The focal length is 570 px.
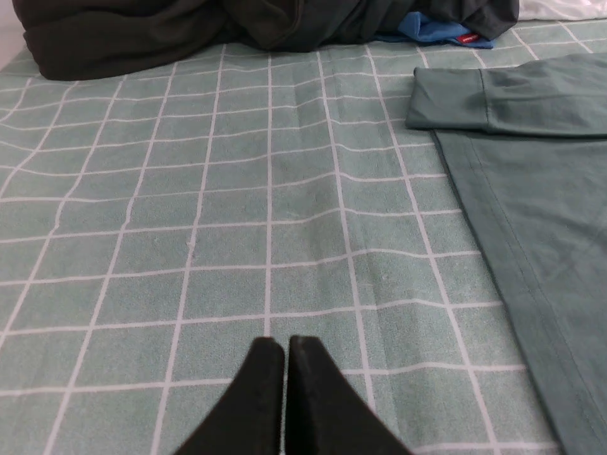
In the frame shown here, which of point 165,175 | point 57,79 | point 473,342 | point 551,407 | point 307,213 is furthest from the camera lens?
point 57,79

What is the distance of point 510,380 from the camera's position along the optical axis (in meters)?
0.262

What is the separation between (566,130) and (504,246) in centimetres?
13.5

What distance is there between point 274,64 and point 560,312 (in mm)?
364

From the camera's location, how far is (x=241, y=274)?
326 mm

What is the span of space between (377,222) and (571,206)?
0.116m

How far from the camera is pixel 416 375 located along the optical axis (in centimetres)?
26.4

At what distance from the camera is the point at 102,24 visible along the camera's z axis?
1.755 feet

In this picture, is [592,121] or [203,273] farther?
[592,121]

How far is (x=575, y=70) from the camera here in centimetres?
47.7

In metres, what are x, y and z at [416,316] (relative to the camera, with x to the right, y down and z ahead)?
(0.057, 0.045, 0.292)

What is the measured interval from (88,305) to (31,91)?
12.59 inches

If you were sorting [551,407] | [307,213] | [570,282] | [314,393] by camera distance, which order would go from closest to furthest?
[314,393] < [551,407] < [570,282] < [307,213]

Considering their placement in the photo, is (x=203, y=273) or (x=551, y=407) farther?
(x=203, y=273)

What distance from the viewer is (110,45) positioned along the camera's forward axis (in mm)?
544

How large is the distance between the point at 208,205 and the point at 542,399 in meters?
0.228

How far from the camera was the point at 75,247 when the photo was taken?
0.354m

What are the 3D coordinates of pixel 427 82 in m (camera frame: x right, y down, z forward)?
(0.099, -0.116, 0.465)

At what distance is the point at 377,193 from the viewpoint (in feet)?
1.248

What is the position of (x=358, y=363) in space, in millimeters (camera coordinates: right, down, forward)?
(26, 65, 272)

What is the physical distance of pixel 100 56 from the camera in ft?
1.797

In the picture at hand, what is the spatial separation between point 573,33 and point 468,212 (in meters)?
0.307

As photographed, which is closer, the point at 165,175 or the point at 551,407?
the point at 551,407
